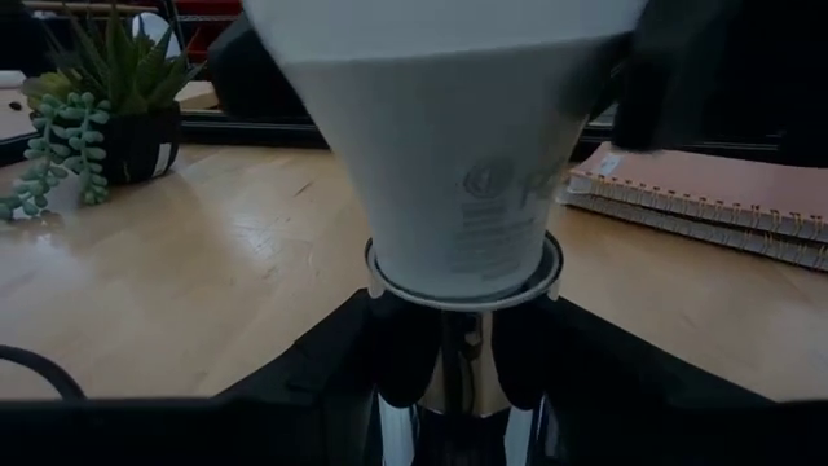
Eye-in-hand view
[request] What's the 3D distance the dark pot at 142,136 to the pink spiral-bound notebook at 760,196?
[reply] 0.424 m.
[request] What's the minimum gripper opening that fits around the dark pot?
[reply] 0.056 m.
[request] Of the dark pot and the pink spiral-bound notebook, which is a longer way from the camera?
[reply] The dark pot.
